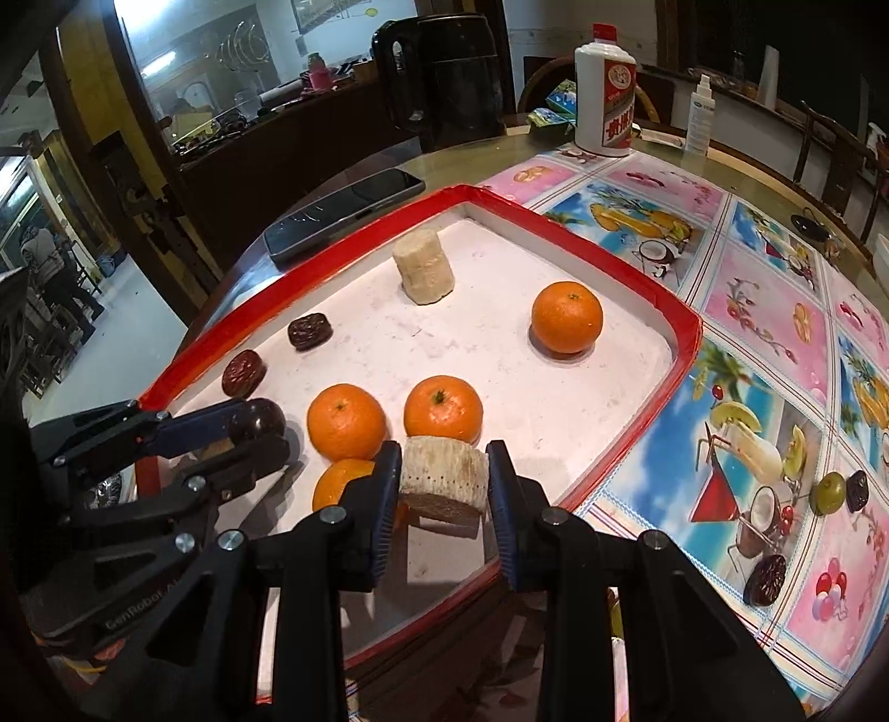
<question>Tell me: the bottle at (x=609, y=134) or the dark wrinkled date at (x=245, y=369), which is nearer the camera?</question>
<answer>That's the dark wrinkled date.</answer>
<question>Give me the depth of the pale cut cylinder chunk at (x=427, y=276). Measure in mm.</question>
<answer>About 192 mm.</answer>
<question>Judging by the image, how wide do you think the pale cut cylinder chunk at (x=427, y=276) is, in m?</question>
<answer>roughly 0.028 m</answer>
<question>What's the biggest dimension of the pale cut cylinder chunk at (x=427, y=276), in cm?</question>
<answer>Probably 4.5 cm.</answer>
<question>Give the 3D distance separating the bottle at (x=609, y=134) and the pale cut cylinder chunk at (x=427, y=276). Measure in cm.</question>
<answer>Around 33.5 cm.</answer>
